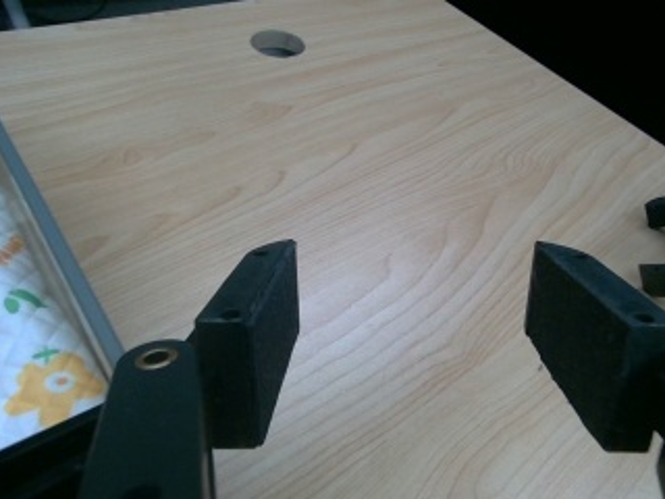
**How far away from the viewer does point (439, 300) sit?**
The depth is 10.4 inches.

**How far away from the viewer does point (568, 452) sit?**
The depth is 8.5 inches.

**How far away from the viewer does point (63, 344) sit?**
The depth is 7.6 inches.

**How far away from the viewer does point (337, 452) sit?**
The depth is 8.1 inches.

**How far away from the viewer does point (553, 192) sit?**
The depth is 13.4 inches.

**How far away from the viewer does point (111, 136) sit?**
The depth is 12.4 inches.

